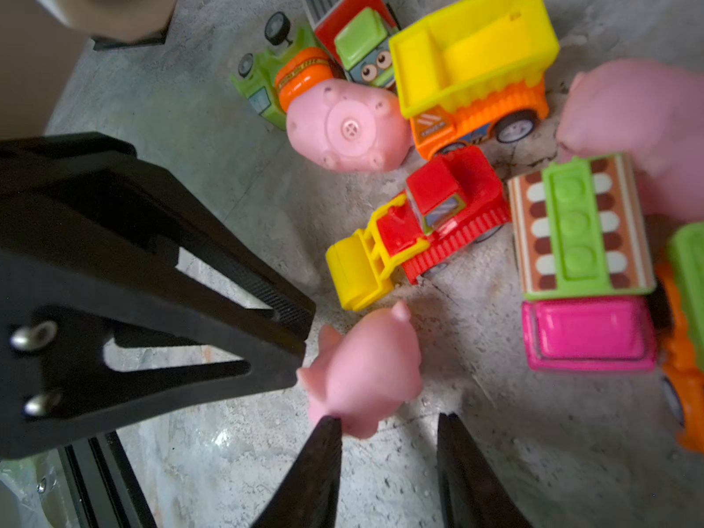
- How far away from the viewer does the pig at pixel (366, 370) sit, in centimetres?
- Approximately 9.4 centimetres.
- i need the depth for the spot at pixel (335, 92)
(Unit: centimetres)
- It's about 10.1 centimetres away.
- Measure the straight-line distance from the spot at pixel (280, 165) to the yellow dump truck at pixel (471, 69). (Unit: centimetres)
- About 10.3 centimetres apart.
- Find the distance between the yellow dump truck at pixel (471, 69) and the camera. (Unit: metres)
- Close to 0.083 metres.
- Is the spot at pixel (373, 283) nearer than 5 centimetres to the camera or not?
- No
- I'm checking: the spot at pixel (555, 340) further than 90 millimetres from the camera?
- No
